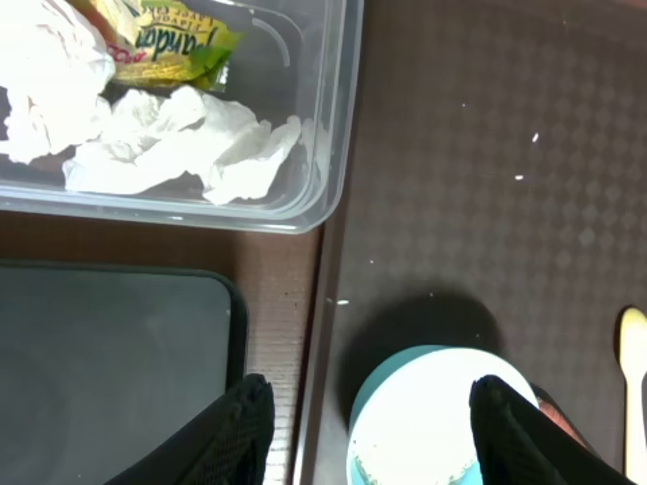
### Is the separation between the brown tray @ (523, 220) and the tool tip below 50 cm? Reply YES or NO.
YES

### How far does the pale yellow spoon sit from the gripper fingertips? Use a full sentence.
Measured at the fingertips, my distance to the pale yellow spoon is 31.4 cm.

